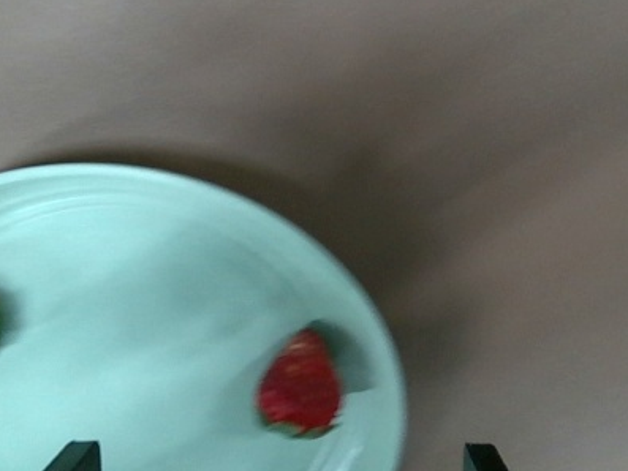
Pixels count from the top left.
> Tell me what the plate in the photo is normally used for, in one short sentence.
A plate is normally used for holding or serving food.
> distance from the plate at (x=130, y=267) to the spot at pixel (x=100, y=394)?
5.5 centimeters
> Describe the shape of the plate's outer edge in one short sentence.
The plate's outer edge is curved, as on a round plate.
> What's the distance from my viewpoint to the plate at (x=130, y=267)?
21.1 centimeters
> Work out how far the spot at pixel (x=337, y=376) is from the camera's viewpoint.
21.8 centimeters
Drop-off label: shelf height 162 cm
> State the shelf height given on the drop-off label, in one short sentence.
The shelf height on the label is 162 cm.
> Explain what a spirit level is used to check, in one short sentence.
A spirit level is used to check whether a surface is perfectly horizontal or vertical.
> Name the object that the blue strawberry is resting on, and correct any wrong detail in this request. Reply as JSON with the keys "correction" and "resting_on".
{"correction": "The strawberry is red, not blue.", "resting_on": "plate"}
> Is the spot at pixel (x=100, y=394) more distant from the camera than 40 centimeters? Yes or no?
No
